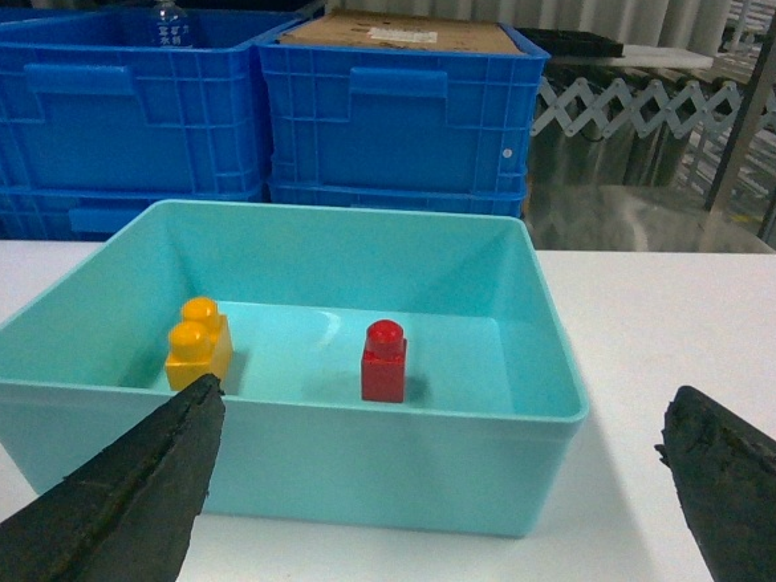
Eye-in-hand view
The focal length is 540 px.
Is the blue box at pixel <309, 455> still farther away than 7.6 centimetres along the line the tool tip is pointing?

yep

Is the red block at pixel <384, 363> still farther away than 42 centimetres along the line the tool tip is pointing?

nope

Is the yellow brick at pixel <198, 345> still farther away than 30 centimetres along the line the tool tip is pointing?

nope

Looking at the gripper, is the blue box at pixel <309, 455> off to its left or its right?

left

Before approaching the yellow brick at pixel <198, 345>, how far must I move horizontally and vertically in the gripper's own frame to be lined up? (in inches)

5.7 inches to the left, 5.8 inches down

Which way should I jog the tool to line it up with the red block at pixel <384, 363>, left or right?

left

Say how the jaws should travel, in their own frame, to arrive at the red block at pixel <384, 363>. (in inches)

0.9 inches to the left, 6.4 inches down, 8.2 inches forward

